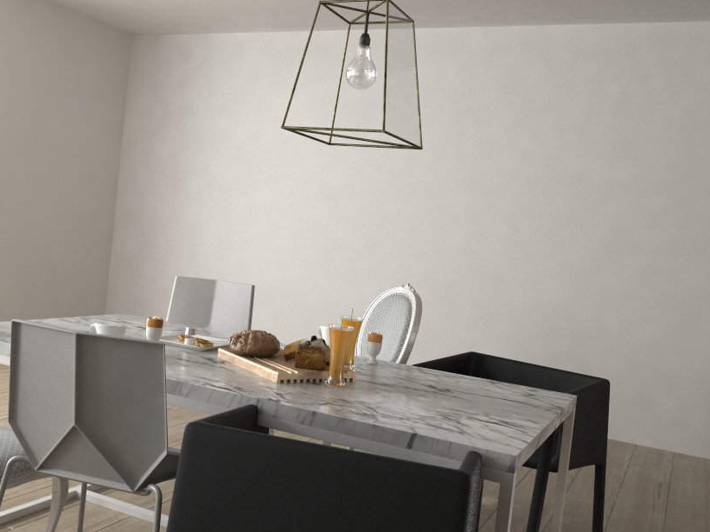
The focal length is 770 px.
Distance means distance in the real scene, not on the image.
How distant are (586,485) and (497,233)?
173 cm

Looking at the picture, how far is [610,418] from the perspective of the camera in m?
4.46

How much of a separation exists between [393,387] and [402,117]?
75 cm

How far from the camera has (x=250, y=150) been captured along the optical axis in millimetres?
5442

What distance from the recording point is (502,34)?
4726 mm

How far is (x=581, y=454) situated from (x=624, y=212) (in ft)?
7.25

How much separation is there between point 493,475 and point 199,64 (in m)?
4.69

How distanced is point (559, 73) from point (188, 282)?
8.53 feet

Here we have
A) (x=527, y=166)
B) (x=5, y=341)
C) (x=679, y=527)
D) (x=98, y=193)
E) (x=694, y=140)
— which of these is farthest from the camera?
(x=98, y=193)

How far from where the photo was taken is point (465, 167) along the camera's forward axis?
189 inches

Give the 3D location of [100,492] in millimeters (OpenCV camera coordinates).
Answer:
(-896, 800, 2670)

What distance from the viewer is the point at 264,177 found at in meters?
5.39

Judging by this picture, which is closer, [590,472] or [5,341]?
[5,341]

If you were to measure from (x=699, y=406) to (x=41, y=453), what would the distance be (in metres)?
3.69

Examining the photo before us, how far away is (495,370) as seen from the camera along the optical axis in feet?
9.75

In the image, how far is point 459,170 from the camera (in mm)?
4825

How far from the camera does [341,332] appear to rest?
2.04 m

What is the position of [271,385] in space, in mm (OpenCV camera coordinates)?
(-219, 312, 1995)

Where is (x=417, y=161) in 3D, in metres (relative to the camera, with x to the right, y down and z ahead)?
(0.40, -0.67, 4.94)

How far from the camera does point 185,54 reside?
5.68 metres

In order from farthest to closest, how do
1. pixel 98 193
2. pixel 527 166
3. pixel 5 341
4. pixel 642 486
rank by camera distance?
pixel 98 193 → pixel 527 166 → pixel 642 486 → pixel 5 341

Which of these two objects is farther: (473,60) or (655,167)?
(473,60)

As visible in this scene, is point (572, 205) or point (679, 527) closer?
point (679, 527)
